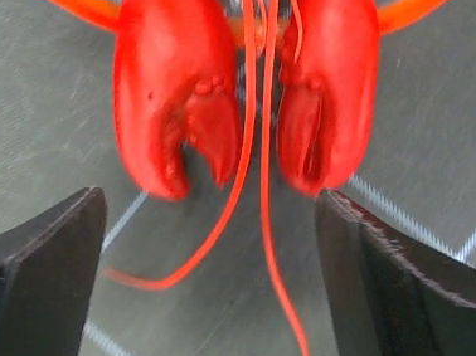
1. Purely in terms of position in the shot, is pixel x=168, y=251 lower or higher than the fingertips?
Lower.
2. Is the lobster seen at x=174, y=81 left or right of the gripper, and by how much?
0.4 inches left.
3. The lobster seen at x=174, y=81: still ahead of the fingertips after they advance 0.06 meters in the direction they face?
No.
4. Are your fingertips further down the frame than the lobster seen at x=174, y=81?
Yes.
